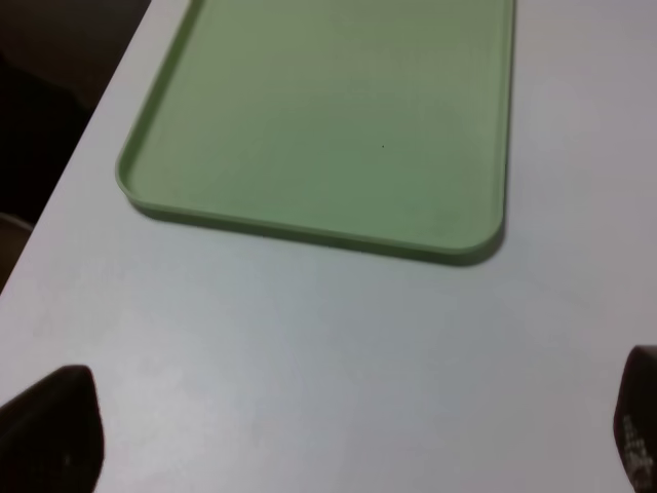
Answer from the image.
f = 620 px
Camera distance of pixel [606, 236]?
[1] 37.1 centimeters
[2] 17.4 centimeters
[1] 37.1 centimeters
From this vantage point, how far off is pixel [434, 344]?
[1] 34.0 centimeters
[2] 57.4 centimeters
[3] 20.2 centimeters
[1] 34.0 centimeters
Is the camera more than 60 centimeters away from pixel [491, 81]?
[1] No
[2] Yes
[1] No
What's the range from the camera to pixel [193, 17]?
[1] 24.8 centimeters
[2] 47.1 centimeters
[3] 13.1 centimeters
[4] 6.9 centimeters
[2] 47.1 centimeters
